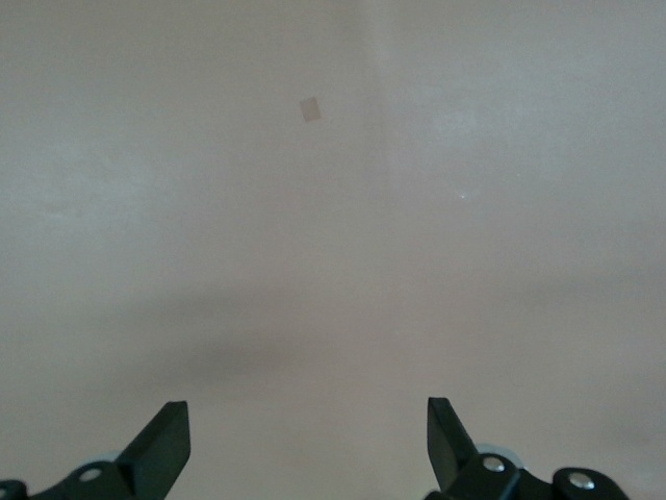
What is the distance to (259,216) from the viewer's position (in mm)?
576

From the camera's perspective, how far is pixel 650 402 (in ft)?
2.019

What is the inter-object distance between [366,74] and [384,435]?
0.534 metres

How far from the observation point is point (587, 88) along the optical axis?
0.547 metres

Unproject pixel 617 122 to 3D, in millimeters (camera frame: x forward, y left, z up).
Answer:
(553, -389, 183)

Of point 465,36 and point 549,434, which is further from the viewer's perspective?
point 549,434

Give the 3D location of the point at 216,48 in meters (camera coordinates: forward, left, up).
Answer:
(0.542, 0.161, 0.279)

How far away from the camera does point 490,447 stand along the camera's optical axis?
24.62 inches

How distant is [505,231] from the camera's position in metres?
0.577

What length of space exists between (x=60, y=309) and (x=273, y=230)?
34.2 cm

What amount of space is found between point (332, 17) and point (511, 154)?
1.009 feet

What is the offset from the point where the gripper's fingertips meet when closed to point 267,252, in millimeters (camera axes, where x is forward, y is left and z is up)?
(419, 88, 65)

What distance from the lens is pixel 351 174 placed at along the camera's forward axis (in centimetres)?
56.6

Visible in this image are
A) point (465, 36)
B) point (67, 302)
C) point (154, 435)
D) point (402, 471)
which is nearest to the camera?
point (154, 435)

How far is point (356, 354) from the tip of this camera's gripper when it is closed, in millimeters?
452

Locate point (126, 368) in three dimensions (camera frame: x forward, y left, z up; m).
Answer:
(0.610, 0.320, -0.173)

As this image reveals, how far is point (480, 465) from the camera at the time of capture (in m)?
0.104

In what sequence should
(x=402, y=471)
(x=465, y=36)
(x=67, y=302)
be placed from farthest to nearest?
(x=402, y=471)
(x=67, y=302)
(x=465, y=36)

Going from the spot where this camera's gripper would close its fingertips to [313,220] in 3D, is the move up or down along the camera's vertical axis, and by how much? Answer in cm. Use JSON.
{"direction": "up", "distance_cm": 11.1}

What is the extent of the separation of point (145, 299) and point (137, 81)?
0.307 metres

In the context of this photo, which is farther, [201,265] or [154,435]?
[201,265]

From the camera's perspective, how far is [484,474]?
10.0cm

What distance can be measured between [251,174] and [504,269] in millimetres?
388

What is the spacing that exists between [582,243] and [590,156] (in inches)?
4.80

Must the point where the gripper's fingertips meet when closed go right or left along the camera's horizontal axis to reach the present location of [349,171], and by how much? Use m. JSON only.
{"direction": "right", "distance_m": 0.028}

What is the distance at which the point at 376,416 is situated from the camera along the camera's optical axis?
2.035 feet

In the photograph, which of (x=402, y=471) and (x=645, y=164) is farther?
(x=402, y=471)
